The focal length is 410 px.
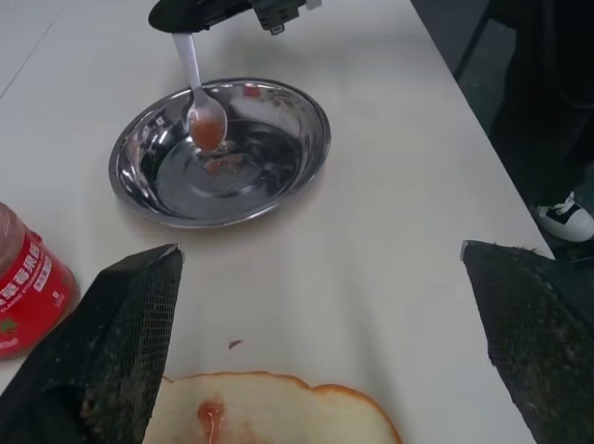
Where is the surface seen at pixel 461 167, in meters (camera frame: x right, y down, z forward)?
(0.102, -0.034, 0.258)

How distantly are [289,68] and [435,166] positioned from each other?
6.33 inches

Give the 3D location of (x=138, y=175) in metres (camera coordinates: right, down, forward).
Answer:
(-0.101, -0.030, 0.260)

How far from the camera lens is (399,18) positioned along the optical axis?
15.36 inches

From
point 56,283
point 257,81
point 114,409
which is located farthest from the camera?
point 257,81

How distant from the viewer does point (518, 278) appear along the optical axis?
0.257 feet

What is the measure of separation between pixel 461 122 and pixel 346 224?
12.0cm

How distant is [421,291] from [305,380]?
0.072m

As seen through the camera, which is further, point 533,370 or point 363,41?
point 363,41

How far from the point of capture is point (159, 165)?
0.276 meters

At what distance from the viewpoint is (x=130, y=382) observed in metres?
0.068

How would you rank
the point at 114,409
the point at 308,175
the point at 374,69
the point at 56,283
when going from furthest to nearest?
the point at 374,69 > the point at 308,175 > the point at 56,283 > the point at 114,409

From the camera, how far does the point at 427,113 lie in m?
0.295

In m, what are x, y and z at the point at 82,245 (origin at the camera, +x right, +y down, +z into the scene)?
(-0.130, 0.015, 0.247)

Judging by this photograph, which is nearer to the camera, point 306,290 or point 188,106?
point 306,290

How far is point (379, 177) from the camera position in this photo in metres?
0.258

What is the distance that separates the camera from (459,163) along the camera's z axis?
0.261 metres

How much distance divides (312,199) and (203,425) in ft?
0.454

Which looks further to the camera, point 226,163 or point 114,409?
point 226,163

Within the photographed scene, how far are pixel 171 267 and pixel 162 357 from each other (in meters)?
0.019

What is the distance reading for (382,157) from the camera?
270mm

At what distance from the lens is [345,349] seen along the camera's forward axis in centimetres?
19.0
